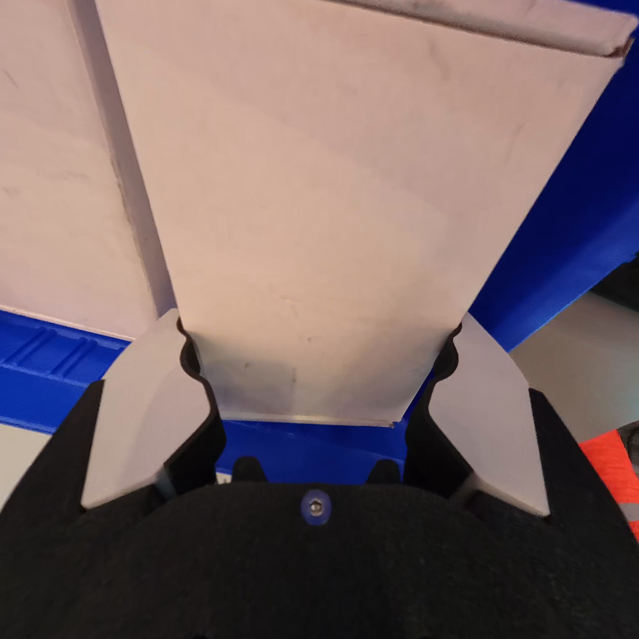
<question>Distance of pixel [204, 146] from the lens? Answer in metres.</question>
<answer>0.064 metres</answer>
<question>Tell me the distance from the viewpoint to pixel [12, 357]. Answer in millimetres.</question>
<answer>145 millimetres</answer>
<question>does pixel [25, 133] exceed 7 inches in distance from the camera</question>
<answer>No</answer>
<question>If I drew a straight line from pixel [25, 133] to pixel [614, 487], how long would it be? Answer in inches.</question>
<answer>72.2 inches</answer>
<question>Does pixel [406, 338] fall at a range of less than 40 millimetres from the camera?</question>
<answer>No</answer>
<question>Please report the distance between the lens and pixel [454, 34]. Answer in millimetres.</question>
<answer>52 millimetres</answer>
